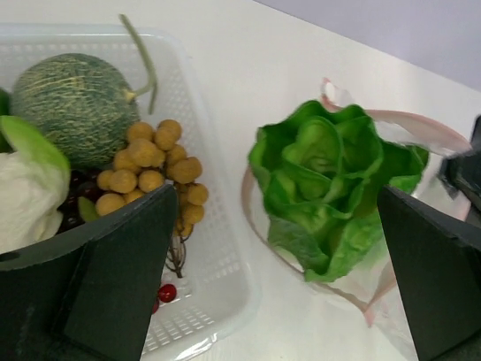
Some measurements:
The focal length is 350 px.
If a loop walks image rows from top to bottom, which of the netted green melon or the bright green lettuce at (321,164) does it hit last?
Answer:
The bright green lettuce
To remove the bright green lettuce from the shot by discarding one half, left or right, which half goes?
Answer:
Right
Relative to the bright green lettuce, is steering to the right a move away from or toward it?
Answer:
Toward
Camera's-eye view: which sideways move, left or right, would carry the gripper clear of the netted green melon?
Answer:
Right
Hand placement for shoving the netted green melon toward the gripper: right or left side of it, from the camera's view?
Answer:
Left
